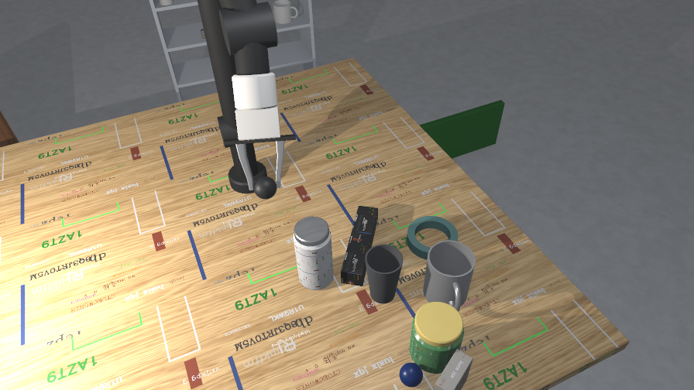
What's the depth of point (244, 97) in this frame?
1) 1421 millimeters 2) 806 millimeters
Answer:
2
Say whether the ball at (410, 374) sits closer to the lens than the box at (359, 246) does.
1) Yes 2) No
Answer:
1
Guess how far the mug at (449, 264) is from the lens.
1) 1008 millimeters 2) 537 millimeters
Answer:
1
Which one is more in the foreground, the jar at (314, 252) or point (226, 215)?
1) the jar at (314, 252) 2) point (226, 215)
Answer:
1
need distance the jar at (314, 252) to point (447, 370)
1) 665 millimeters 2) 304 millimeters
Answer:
2
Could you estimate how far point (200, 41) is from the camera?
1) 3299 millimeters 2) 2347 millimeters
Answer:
2
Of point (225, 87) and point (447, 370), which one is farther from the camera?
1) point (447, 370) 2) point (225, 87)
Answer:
2
